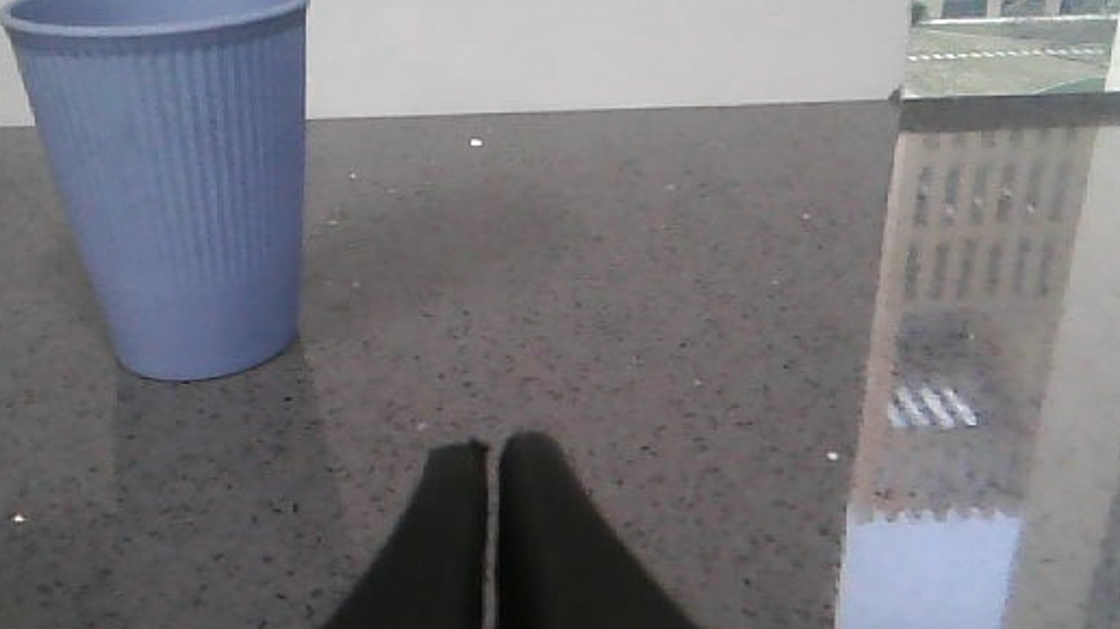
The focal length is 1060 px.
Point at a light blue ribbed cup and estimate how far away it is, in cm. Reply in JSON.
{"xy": [168, 176], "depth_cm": 28.2}
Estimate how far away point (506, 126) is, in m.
0.55
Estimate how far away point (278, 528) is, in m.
0.25
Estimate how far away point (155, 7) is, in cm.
33.4
